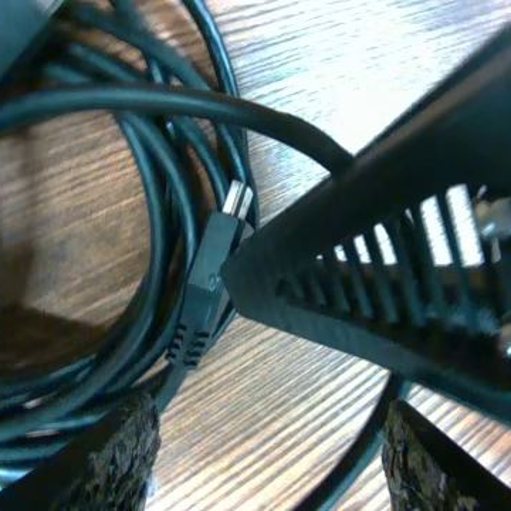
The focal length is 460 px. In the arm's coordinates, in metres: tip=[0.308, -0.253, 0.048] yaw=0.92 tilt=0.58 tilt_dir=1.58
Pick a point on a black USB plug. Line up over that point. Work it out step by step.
Black USB plug: at (226, 232)
Where the gripper would land: (207, 359)
Offset right in the picture: about 0.002 m
Offset up in the picture: about 0.038 m
Picture right, in the arm's axes = (cos(yaw), sin(yaw)) = (cos(0.92), sin(0.92)) = (0.606, 0.796)
Picture up, in the arm's axes = (-sin(yaw), cos(yaw)) = (-0.796, 0.606)
Move = offset right * picture right + offset up * picture up = 0.002 * (0.606, 0.796) + 0.038 * (-0.796, 0.606) = (-0.029, 0.025) m
New position = tip + move = (0.308, -0.253) + (-0.029, 0.025) = (0.279, -0.228) m
Distance to move = sqrt((-0.029)^2 + 0.025^2) = 0.038 m
Lined up before the move (within 0.02 m)? 0.038 >= 0.02, so no
